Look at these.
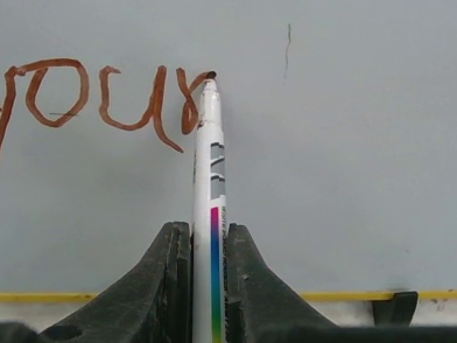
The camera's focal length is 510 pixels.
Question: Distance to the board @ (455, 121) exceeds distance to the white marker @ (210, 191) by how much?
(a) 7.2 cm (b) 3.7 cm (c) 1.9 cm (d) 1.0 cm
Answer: (a)

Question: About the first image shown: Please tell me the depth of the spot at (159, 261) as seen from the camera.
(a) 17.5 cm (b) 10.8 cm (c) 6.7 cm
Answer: (b)

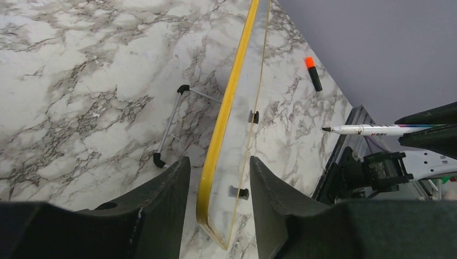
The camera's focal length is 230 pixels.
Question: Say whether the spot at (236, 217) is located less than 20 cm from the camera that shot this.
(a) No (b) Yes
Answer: (a)

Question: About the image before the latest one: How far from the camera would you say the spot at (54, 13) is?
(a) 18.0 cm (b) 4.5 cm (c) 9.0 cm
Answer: (a)

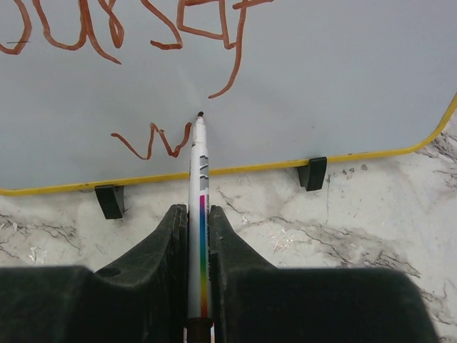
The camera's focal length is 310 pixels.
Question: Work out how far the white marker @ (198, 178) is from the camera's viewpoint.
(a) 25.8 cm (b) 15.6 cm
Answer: (b)

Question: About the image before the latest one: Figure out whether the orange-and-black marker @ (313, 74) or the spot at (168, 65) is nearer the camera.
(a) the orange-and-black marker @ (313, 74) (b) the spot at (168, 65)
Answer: (b)

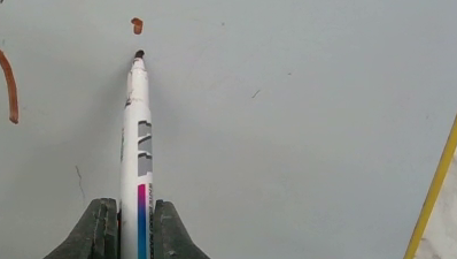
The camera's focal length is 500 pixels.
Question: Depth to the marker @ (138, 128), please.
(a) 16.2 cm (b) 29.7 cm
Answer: (a)

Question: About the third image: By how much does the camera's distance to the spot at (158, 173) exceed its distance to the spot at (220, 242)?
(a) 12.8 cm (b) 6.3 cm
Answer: (a)

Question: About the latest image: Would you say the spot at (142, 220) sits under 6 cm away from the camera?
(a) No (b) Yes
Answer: (a)

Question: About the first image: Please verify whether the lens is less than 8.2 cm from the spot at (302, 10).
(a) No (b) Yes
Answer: (a)

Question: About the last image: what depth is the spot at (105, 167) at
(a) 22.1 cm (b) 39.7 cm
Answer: (a)

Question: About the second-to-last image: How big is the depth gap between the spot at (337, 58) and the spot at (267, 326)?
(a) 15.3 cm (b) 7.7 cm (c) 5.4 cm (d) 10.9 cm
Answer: (a)

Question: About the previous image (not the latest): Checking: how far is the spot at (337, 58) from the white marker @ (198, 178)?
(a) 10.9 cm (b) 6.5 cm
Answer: (a)

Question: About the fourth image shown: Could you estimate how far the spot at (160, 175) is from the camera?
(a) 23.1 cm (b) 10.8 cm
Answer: (a)

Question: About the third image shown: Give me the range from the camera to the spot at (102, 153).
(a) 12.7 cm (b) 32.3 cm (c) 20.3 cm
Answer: (c)

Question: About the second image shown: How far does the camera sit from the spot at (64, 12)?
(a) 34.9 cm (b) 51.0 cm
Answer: (a)

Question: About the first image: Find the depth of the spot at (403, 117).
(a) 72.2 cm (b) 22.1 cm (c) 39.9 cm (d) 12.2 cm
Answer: (b)

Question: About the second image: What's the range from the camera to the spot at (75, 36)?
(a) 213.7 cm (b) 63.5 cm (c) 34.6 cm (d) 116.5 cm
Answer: (c)

